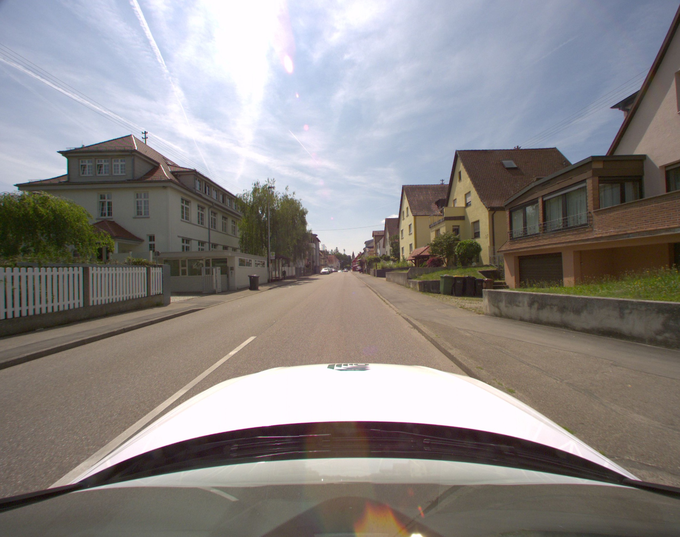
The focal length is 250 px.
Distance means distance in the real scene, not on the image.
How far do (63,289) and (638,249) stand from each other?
19.1 metres

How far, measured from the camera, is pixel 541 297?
5564mm

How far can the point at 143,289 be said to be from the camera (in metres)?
10.2

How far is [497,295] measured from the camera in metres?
6.56

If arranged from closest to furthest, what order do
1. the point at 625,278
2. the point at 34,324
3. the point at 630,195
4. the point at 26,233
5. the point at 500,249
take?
the point at 625,278 < the point at 34,324 < the point at 26,233 < the point at 630,195 < the point at 500,249

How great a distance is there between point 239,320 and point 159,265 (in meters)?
6.34

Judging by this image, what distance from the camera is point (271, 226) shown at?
27.3 meters

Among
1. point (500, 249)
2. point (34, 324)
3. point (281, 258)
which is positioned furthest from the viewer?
point (281, 258)

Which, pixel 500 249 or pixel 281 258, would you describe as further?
pixel 281 258

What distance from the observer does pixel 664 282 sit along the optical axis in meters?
4.66

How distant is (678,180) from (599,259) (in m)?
3.25

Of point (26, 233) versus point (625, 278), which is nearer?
point (625, 278)

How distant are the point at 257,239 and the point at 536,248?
23.5 meters

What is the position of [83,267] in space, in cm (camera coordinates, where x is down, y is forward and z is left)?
(1, 789, 809)

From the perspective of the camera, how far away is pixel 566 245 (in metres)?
10.5

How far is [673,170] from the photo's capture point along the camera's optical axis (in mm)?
8708

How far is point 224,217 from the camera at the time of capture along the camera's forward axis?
29340 millimetres

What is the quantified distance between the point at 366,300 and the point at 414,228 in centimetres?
2575

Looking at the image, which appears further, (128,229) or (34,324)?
(128,229)

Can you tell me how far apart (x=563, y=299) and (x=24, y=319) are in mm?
12447

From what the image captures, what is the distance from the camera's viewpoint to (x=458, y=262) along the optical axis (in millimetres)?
19531

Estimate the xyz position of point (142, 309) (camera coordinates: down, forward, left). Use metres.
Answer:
(1.61, 9.78, 7.77)

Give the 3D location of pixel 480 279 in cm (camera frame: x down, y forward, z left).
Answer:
(68, 1372, -733)
